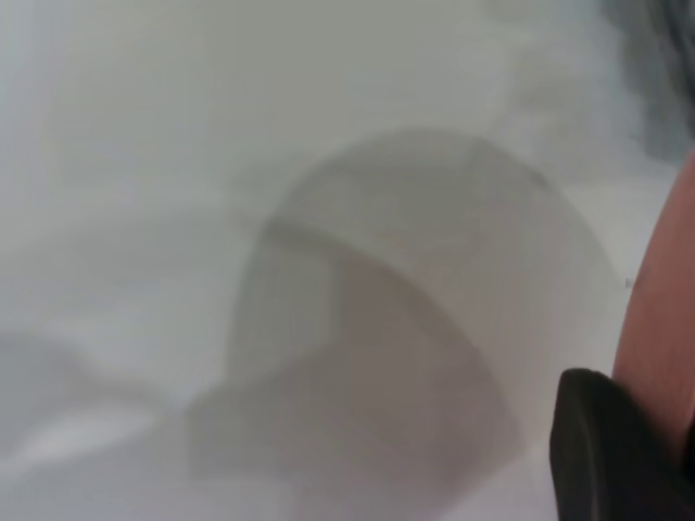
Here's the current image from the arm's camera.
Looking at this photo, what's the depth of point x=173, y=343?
The distance from the camera to point x=173, y=343 comes out to 0.196 m.
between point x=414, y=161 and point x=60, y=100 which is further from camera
Measured from the camera, the farther of point x=414, y=161 and point x=60, y=100 is point x=414, y=161.
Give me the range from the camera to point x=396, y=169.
Point x=396, y=169 sits 0.254 m from the camera.
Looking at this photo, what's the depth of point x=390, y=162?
The distance from the camera to point x=390, y=162 comes out to 0.253 m.
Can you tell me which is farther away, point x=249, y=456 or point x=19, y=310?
Comparing point x=249, y=456 with point x=19, y=310, the object at greater depth is point x=249, y=456.
